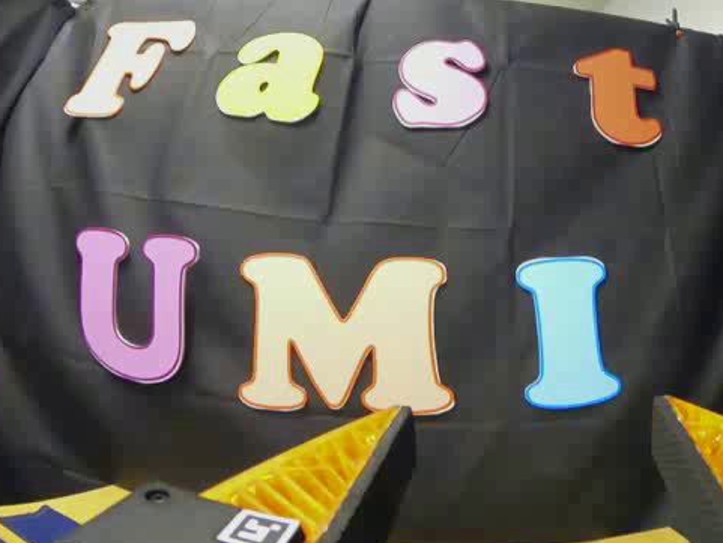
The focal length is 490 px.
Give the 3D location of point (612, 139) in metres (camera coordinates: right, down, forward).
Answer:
(0.461, -0.277, 0.772)

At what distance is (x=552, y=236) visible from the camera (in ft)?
2.49

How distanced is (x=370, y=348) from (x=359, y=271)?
13.7cm

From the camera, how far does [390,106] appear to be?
789 millimetres

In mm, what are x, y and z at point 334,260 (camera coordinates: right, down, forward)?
(-44, -18, 773)

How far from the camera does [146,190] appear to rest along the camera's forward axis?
77.0 centimetres

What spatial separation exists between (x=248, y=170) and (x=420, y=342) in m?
0.41

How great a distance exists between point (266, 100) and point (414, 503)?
0.80m

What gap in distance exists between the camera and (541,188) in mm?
769

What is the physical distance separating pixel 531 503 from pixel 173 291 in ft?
2.35

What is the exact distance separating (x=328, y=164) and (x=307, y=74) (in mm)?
190

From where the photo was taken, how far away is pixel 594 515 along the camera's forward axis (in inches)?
28.63

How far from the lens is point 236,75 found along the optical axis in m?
0.78

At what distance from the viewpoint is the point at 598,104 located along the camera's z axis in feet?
2.55

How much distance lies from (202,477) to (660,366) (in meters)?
0.86

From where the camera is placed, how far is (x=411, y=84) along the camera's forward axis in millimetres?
787

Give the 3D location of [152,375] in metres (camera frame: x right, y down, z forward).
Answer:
(-0.388, 0.217, 0.788)

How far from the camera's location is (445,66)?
2.588ft
